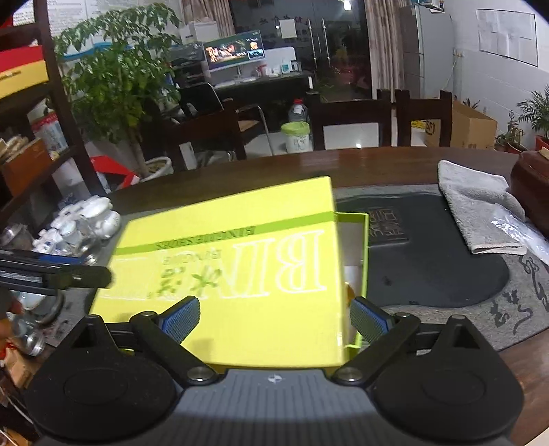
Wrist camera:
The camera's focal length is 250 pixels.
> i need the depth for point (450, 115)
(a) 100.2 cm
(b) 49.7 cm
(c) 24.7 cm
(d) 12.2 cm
a
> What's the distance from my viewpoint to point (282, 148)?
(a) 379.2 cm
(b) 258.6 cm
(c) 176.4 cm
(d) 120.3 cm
b
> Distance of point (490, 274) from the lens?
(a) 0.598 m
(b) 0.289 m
b
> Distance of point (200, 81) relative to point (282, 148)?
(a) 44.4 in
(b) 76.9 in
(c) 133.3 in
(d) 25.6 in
a
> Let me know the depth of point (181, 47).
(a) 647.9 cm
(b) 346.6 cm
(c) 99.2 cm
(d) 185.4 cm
d
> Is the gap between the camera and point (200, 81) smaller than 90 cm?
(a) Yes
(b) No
b
